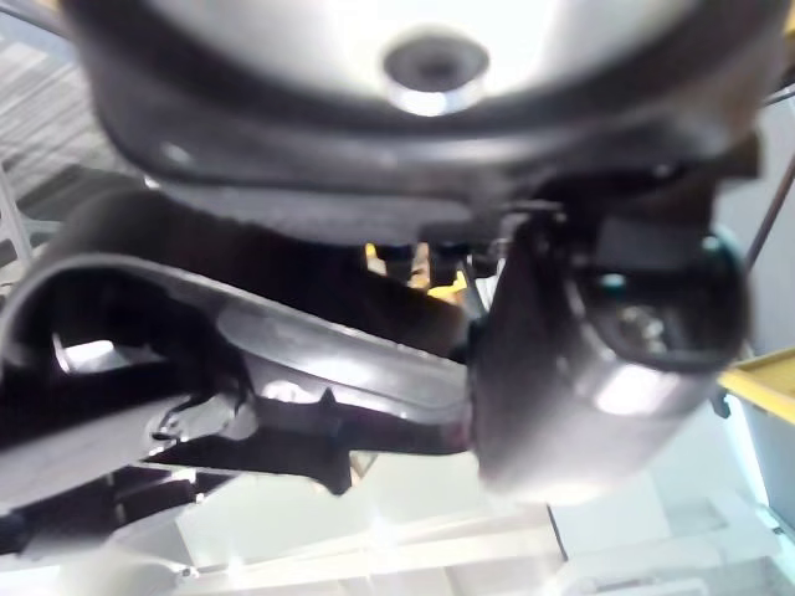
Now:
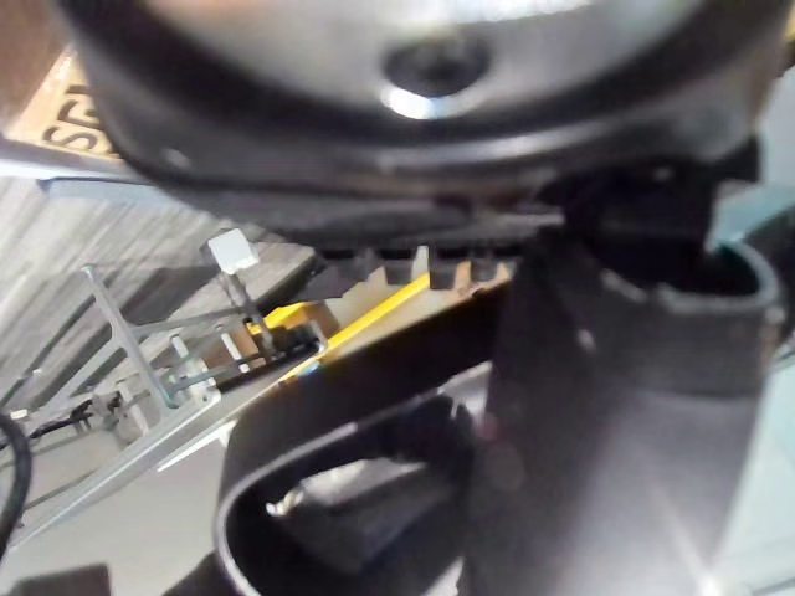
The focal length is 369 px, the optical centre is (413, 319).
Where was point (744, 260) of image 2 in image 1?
on the gripper
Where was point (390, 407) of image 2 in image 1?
moved
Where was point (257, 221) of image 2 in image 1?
on the gripper
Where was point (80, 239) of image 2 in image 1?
out of view
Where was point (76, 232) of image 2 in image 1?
out of view
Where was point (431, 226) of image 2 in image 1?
on the gripper
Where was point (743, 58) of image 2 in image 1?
on the gripper
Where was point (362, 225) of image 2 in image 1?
on the gripper
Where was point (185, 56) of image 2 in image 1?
on the gripper
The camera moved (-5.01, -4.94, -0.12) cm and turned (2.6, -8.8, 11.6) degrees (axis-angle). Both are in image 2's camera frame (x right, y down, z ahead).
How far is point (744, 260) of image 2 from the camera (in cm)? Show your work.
In image 1: it moves with the camera, so can't triangulate
Depth ≈ 4.8 cm
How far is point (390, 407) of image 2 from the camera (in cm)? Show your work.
In image 1: it moved, so can't triangulate
Depth ≈ 8.3 cm
